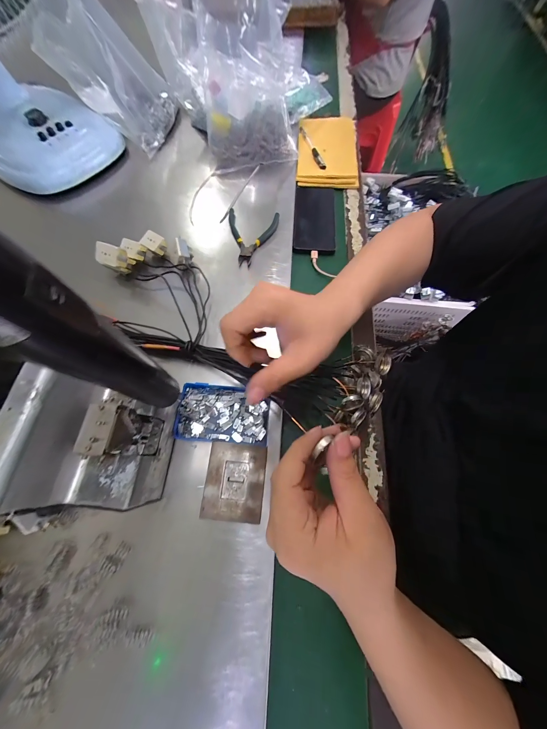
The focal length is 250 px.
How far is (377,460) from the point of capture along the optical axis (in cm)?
32.7

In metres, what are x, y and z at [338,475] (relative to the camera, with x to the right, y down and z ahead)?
(0.042, 0.072, 0.162)

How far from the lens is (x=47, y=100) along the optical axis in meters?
0.469

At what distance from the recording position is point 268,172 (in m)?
0.516

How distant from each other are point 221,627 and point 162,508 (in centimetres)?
13.1

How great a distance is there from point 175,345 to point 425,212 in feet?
1.216

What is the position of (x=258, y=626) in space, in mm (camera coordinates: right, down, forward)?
(-15, 261, 247)

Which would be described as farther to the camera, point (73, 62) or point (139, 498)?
point (73, 62)

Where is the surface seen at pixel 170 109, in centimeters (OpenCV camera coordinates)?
(-22.2, -54.7, 53.3)

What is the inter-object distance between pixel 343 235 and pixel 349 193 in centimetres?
11.4

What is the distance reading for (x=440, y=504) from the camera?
14.82 inches

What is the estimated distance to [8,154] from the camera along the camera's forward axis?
43.5cm

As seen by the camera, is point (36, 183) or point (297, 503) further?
point (36, 183)

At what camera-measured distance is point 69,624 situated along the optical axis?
24.4 centimetres

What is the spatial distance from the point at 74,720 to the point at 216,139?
0.864 metres

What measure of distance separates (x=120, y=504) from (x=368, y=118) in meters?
1.607

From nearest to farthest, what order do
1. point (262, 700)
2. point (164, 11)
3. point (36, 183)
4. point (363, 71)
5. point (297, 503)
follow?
point (297, 503)
point (262, 700)
point (36, 183)
point (164, 11)
point (363, 71)

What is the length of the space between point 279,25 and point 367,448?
70.9 centimetres

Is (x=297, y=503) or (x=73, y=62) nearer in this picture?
(x=297, y=503)

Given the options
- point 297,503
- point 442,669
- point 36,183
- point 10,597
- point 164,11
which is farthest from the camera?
point 164,11

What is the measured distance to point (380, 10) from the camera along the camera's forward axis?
2.514 ft

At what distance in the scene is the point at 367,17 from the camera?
77.9 centimetres

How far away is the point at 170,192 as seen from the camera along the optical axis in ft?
1.942
